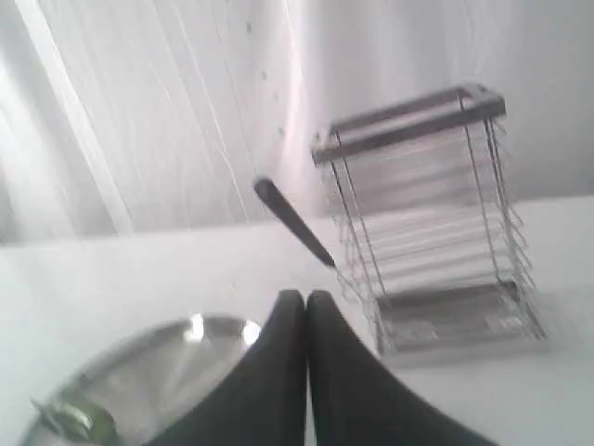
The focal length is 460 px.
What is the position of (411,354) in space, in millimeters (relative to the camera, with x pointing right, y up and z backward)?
(109, -140, -431)

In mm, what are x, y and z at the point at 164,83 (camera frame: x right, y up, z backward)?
(-270, 252, -949)

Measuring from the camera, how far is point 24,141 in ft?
3.802

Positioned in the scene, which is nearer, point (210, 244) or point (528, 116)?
point (528, 116)

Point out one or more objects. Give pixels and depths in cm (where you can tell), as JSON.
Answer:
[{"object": "round steel plate", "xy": [159, 373], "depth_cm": 49.1}, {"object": "silver wire holder", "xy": [432, 233]}, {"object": "vegetable", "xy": [75, 419], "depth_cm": 44.9}]

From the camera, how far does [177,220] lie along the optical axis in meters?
1.087

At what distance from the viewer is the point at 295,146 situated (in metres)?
0.893

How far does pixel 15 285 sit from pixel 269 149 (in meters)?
0.528

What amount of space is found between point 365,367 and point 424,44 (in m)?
0.720

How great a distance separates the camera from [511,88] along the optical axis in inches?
27.40

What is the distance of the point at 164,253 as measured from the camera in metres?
0.824

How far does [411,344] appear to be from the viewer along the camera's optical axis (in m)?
0.445

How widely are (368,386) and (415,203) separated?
0.772 m

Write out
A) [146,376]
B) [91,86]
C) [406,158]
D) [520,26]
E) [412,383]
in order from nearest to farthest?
[412,383] < [146,376] < [520,26] < [406,158] < [91,86]

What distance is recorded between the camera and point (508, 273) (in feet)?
1.753

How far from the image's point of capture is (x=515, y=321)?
17.90 inches

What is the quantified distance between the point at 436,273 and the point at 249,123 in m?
0.501

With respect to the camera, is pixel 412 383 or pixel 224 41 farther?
pixel 224 41
